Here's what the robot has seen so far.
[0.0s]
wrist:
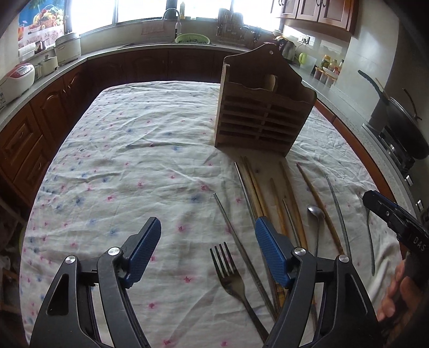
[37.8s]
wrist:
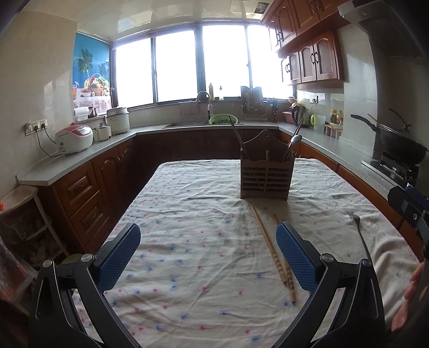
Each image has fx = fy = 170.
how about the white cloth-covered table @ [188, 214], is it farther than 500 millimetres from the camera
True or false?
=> False.
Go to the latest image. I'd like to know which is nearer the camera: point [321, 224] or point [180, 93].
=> Point [321, 224].
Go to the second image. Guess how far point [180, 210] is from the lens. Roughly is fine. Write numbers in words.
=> Four hundred twenty-three millimetres.
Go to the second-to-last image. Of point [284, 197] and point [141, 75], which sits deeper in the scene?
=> Point [141, 75].
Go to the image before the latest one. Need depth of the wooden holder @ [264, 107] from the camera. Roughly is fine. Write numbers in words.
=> Two hundred eighteen millimetres.
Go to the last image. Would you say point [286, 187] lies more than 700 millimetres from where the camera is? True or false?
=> False.
